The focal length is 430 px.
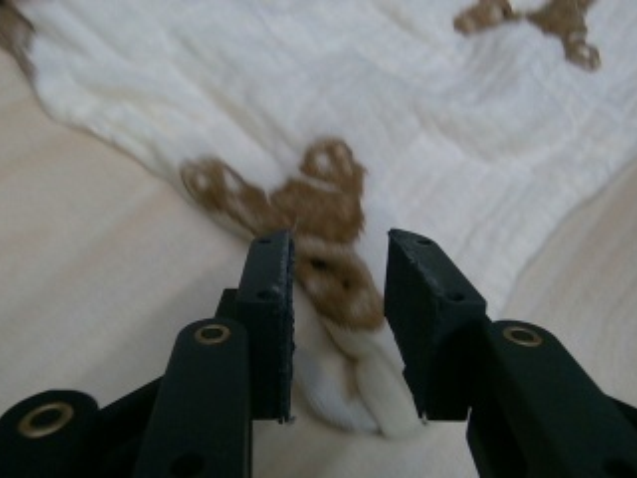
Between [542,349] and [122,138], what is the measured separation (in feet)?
0.485

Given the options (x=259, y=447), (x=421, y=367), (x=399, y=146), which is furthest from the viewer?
(x=399, y=146)

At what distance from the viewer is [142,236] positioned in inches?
5.54

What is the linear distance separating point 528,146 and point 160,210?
145 mm

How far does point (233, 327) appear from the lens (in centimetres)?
7.2

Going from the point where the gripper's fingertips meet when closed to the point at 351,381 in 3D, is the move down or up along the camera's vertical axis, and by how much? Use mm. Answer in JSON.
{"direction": "down", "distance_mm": 35}

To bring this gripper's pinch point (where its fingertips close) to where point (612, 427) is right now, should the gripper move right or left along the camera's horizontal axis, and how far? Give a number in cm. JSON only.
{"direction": "right", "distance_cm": 2.9}

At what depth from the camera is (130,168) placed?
0.151 metres

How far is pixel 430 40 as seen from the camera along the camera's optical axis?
196 mm

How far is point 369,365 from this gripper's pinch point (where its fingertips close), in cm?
3.8

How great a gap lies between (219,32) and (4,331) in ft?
0.456

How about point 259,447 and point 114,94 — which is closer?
point 259,447

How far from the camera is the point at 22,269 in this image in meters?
0.131

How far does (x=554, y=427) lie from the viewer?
5.2 cm

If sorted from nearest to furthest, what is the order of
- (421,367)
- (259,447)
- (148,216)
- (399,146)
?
(421,367), (259,447), (148,216), (399,146)

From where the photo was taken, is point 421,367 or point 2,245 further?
point 2,245

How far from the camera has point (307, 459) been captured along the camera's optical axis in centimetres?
12.1

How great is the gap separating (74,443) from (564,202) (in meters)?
0.174

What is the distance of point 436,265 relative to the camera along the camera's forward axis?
8.7 centimetres

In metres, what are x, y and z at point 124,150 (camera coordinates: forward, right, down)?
(0.153, -0.070, -0.032)

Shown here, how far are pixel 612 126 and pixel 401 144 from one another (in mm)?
96

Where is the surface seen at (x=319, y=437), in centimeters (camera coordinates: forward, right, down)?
(12.3, 0.0, 5.7)

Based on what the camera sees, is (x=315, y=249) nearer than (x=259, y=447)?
No

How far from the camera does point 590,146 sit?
0.594ft

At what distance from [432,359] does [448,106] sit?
0.132 meters

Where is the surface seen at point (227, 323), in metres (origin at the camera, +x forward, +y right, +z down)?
(0.073, -0.015, 0.014)

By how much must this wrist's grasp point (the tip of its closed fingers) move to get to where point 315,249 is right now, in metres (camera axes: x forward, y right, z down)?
(0.031, -0.006, -0.004)
